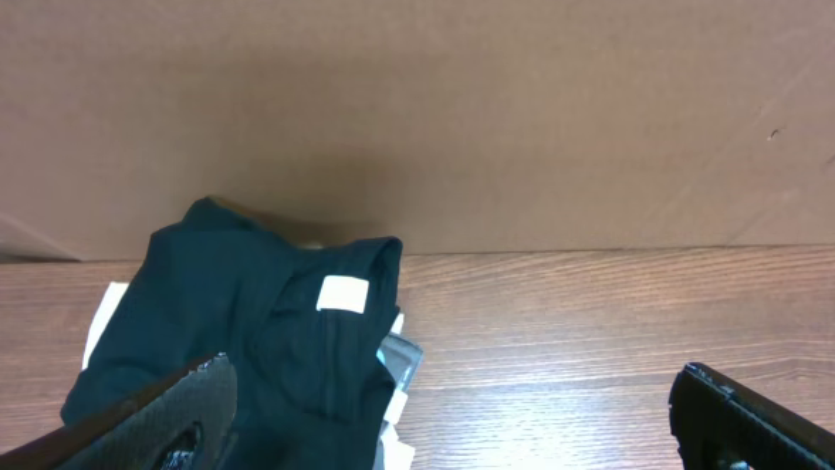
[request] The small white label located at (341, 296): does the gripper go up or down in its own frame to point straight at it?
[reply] down
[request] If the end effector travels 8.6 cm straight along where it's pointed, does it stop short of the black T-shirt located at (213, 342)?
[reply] yes
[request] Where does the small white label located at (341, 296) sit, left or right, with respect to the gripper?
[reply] left
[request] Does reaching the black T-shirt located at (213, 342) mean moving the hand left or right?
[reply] left
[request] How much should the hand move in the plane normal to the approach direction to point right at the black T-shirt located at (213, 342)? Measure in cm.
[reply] left 18.2 cm, then down 16.6 cm
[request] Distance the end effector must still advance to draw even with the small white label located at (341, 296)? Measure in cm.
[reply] around 21.6 cm
